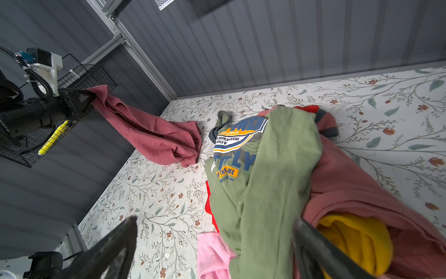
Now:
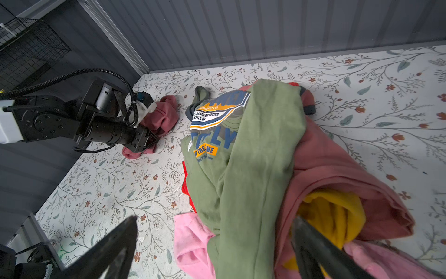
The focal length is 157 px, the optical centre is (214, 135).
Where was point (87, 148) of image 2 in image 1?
[122, 167]
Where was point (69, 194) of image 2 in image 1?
[106, 207]
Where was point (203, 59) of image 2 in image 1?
[225, 85]
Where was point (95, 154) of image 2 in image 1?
[129, 172]
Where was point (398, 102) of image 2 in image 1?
[433, 123]
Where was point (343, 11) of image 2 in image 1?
[361, 36]
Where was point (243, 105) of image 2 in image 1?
[261, 131]
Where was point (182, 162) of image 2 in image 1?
[206, 182]
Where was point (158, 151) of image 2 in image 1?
[183, 171]
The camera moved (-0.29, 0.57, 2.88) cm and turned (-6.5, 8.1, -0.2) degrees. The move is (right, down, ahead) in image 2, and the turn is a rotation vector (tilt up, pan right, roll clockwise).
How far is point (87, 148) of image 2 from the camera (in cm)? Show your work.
Same point in image 1: (122, 167)
Lens distortion: small
With the camera's turn undone = (122, 167) rotated by (6.5, -8.1, 0.2) degrees = (91, 151)
Parallax in x = 91 - 87 = 4 px, too small to triangulate
Depth ≈ 66.4 cm
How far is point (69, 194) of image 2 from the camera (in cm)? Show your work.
Same point in image 1: (106, 207)
Lens distortion: small, but non-square pixels can throw off triangulation
Depth ≈ 55.0 cm
